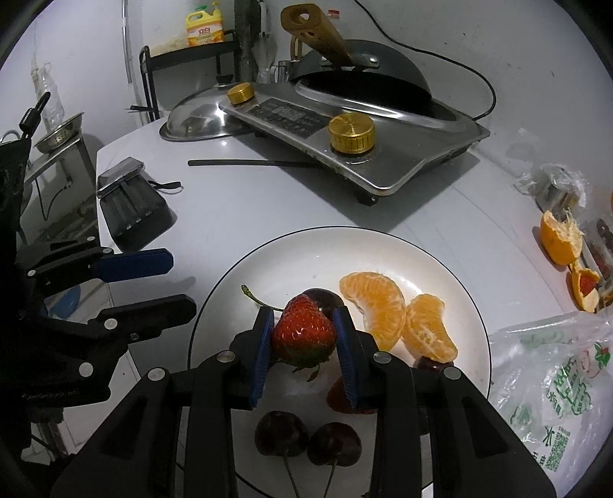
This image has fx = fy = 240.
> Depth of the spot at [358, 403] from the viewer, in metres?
about 0.064 metres
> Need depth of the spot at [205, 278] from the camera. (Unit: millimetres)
about 181 millimetres
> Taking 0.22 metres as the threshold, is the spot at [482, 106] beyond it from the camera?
yes
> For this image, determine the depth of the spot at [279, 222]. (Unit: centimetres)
about 22.5 centimetres
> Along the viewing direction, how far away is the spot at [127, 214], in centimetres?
about 19.0 centimetres
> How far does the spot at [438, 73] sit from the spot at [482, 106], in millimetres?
about 132 millimetres
